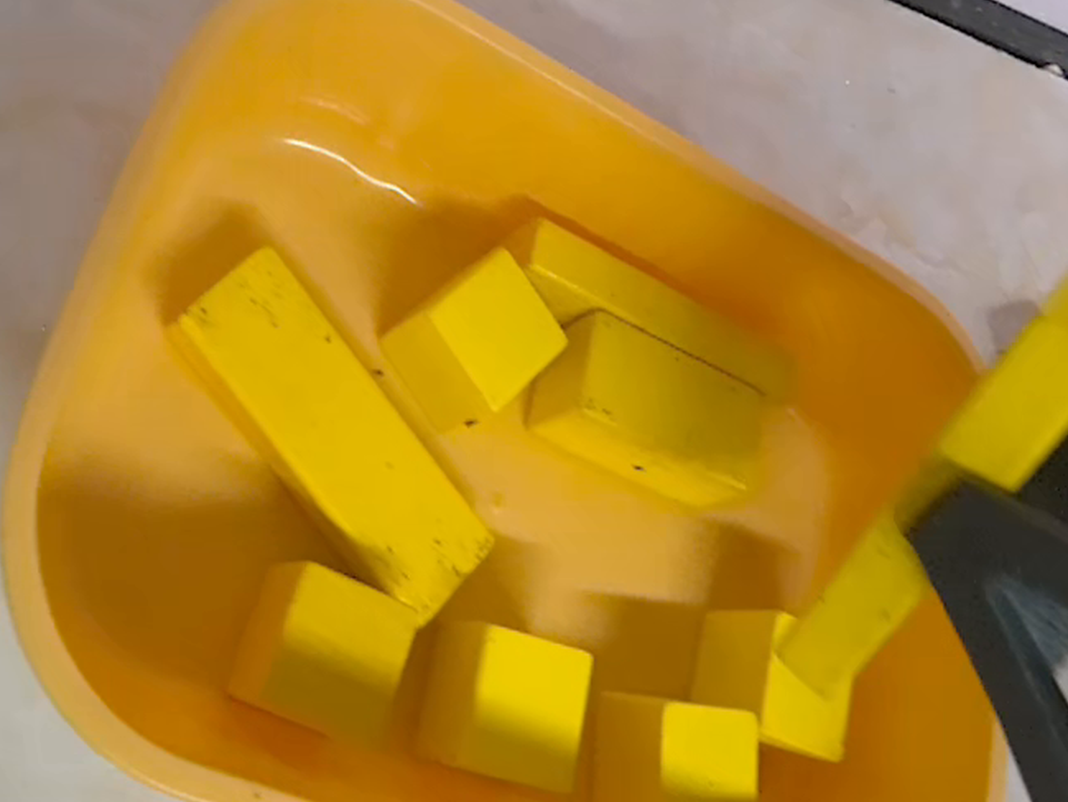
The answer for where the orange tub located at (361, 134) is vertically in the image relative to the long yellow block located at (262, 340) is up.
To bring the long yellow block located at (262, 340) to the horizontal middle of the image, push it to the right.
